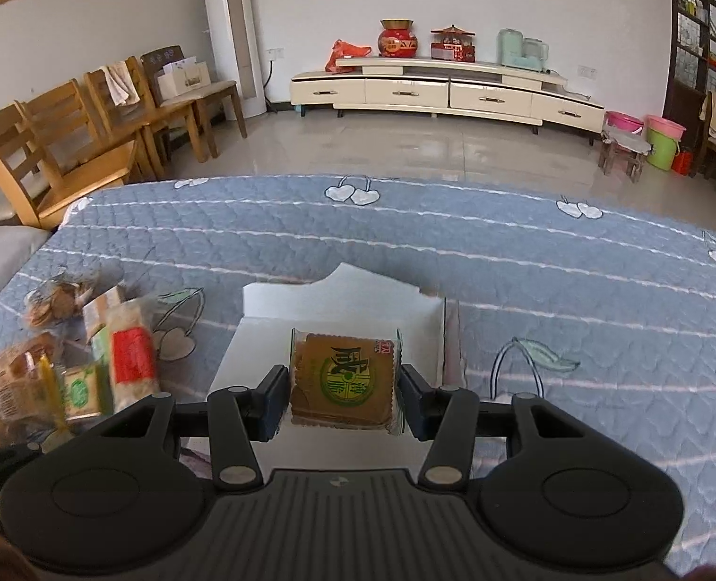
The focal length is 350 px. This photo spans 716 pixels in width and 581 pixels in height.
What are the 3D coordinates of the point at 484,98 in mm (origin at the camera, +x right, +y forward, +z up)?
(802, 1872, 1220)

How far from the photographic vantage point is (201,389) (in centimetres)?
20.8

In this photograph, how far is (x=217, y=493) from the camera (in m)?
0.051

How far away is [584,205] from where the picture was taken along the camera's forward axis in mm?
336

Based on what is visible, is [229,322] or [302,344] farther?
[229,322]

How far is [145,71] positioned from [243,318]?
7.537 ft

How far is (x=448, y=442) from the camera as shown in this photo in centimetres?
6.8

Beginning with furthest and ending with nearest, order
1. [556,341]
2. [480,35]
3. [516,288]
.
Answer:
[480,35] → [516,288] → [556,341]

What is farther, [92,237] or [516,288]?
[92,237]

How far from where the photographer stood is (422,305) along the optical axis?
0.806ft

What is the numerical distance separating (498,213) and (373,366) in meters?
0.267

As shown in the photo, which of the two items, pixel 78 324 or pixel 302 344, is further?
pixel 78 324

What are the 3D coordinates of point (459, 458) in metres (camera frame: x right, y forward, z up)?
(0.020, 0.062, -0.033)

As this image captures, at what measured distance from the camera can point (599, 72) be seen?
5.167 ft

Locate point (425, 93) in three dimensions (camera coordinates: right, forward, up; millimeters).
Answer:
(436, 1984, 1282)

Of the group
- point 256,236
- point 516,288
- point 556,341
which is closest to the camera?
point 556,341

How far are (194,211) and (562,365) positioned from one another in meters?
0.412

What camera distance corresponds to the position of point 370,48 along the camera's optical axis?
6.751 feet

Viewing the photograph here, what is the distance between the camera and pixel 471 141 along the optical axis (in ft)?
6.009

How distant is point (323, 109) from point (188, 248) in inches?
100.24

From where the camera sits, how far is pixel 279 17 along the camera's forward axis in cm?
203.6

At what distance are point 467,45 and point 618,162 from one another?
47.72 inches

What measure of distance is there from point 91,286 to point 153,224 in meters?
0.118
